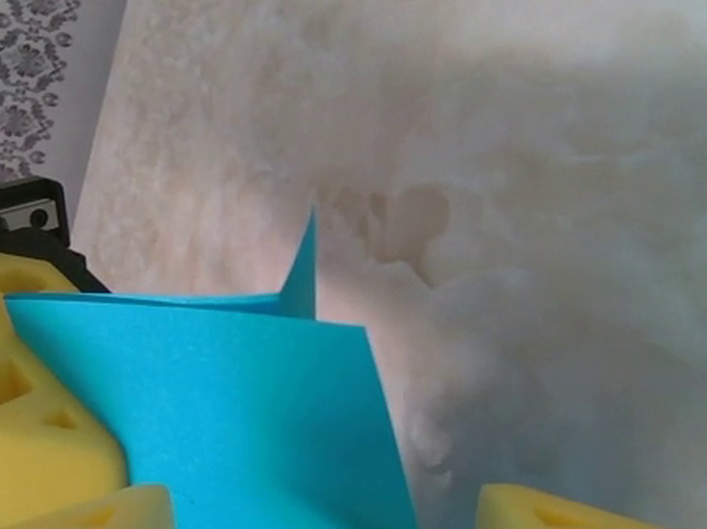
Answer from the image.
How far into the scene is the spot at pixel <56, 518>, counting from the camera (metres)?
0.077 meters
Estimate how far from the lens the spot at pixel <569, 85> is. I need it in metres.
0.156 meters
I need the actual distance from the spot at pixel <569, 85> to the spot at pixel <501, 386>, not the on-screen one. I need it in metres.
0.072 meters
